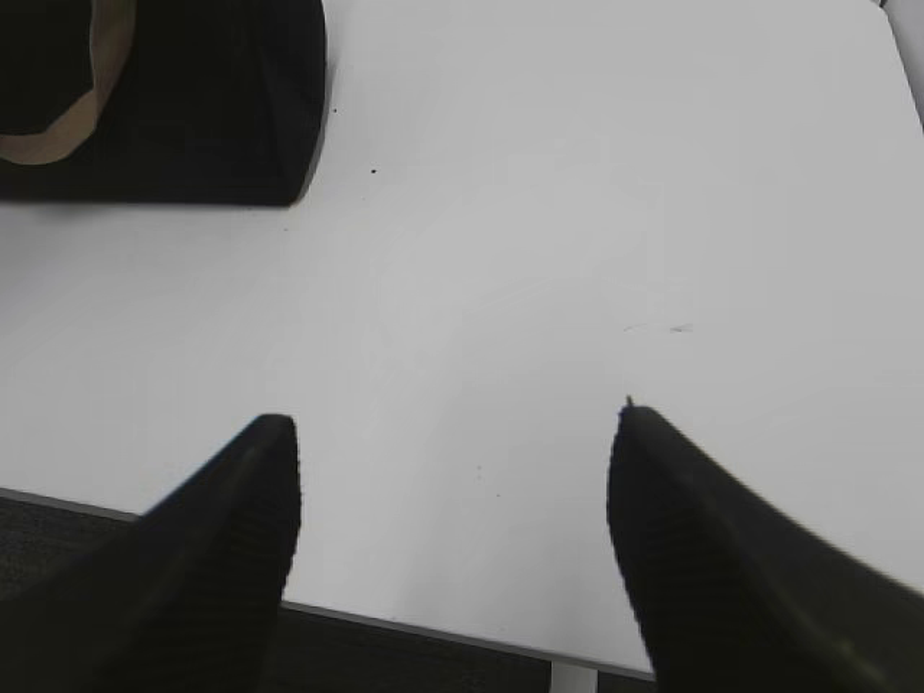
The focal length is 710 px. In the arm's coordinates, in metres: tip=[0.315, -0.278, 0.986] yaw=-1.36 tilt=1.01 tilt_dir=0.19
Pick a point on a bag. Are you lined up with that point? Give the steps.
Bag: pixel (65, 49)
Where the gripper would land if lowered vertically: (433, 658)
Error right in the image ≈ -0.189 m
Error up in the image ≈ 0.272 m
Image right, in the arm's axes = (cos(yaw), sin(yaw)) = (cos(-1.36), sin(-1.36)) = (0.209, -0.978)
Image up, in the arm's axes = (-sin(yaw), cos(yaw)) = (0.978, 0.209)
Move = error right × image right + error up × image up = -0.189 × (0.209, -0.978) + 0.272 × (0.978, 0.209) = (0.227, 0.242) m
Goal = tip + move = (0.315, -0.278) + (0.227, 0.242) = (0.542, -0.036) m
Length of the move = √(0.227² + 0.242²) = 0.332 m
Lined up (within 0.02 m)? 0.332 ≥ 0.02, so no
